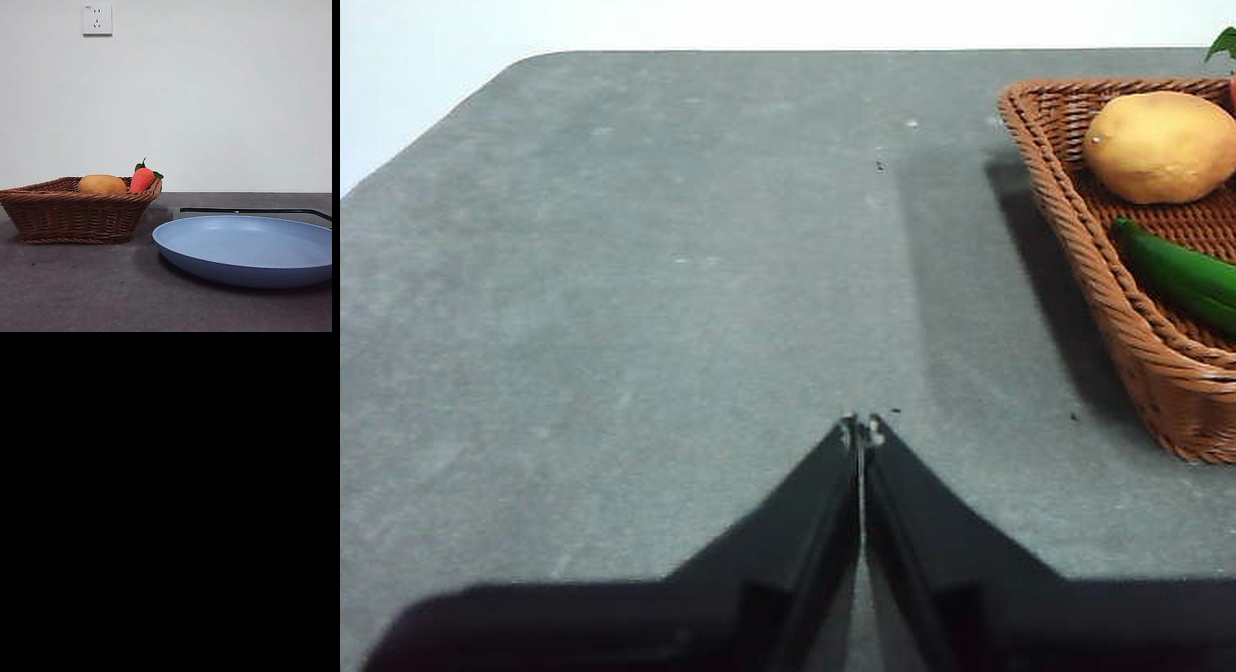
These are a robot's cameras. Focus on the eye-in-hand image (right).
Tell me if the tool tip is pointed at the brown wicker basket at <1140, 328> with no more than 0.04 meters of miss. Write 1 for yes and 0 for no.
0
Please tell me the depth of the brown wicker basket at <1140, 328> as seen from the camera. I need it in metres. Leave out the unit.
0.253
